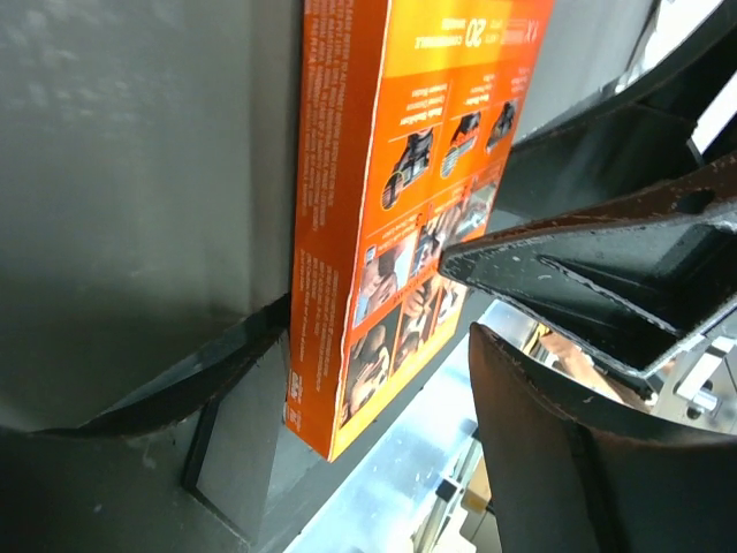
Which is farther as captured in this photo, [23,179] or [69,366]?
[69,366]

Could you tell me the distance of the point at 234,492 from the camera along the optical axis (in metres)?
0.093

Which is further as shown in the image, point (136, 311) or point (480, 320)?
point (480, 320)

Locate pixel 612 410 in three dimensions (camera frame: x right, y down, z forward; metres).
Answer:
(0.042, 0.023, 0.078)

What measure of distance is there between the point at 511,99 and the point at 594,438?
12.8 cm

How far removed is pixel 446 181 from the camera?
0.454ft

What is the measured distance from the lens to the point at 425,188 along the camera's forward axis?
0.127 meters

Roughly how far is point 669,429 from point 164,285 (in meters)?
0.097

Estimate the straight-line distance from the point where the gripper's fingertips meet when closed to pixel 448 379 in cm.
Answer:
24.6

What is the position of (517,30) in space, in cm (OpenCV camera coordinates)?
(4.3, -7.4, 13.4)

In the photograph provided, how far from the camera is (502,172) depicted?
193 millimetres

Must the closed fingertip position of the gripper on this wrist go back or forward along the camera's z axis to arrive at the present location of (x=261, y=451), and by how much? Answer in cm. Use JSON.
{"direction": "back", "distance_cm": 3.5}

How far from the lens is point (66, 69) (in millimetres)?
65

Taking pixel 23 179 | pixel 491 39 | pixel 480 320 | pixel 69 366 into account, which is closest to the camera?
pixel 23 179

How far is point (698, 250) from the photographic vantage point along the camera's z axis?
0.434 feet

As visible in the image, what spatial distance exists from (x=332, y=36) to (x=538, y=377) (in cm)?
8.3

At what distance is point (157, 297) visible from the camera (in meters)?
0.098

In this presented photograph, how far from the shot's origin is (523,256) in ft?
0.489

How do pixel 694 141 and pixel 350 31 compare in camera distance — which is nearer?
pixel 350 31

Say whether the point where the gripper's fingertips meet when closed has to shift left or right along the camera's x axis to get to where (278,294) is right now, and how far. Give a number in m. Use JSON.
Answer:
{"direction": "left", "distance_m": 0.030}

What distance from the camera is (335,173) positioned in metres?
0.104

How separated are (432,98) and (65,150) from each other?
0.077 meters

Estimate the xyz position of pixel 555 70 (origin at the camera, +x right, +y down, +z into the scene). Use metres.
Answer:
(0.113, -0.128, 0.277)

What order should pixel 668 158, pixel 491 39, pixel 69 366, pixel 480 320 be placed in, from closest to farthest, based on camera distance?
pixel 69 366
pixel 491 39
pixel 668 158
pixel 480 320

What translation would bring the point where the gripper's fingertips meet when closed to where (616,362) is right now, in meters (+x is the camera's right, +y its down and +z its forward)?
(0.085, 0.011, 0.009)

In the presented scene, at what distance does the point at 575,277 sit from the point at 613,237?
1.8cm

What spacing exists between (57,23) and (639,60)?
57.5cm
